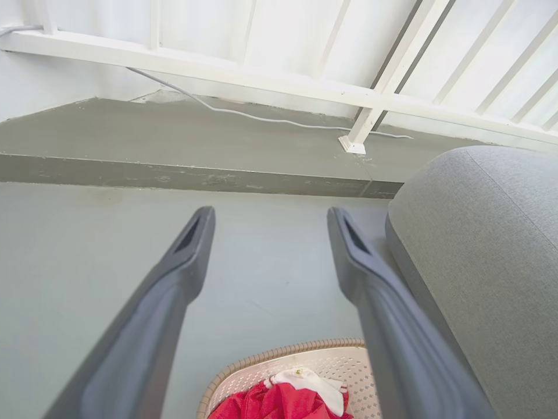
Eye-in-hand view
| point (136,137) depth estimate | 637 millimeters. |
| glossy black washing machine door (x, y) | Glossy black washing machine door not visible. |
